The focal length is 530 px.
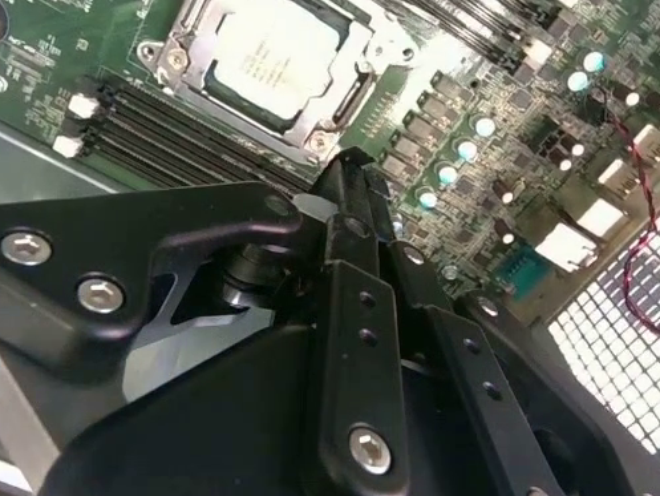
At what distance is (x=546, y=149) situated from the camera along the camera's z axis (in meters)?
0.23

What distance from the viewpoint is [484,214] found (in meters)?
0.26

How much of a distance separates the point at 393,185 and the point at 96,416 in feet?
0.65

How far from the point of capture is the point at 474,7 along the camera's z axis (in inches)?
8.24

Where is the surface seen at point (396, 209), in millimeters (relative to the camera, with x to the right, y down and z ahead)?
(32, -19, 259)

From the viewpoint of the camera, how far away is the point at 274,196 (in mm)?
117

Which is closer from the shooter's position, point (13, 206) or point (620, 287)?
point (13, 206)

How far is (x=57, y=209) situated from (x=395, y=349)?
0.190ft

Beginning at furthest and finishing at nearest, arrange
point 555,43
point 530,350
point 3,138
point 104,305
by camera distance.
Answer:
point 3,138 > point 555,43 > point 530,350 > point 104,305

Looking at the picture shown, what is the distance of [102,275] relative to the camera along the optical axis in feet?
0.24

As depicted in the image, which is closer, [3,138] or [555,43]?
[555,43]

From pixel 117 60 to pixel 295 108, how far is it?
0.08 meters

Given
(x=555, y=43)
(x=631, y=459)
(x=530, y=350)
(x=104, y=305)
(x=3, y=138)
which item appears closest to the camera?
(x=104, y=305)

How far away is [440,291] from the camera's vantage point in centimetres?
12.0

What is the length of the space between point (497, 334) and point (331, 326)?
4.6 cm

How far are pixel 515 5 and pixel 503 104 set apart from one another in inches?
1.64

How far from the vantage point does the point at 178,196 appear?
0.326 ft

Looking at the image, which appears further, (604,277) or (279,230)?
(604,277)

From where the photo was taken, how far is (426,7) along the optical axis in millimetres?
210

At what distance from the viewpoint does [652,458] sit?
0.312 ft

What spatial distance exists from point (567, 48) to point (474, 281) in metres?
0.12

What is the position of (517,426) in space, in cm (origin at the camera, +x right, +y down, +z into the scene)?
(2.9, 2.7, 8.2)

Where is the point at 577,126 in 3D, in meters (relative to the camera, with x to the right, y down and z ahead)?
(0.112, -0.055, 0.237)
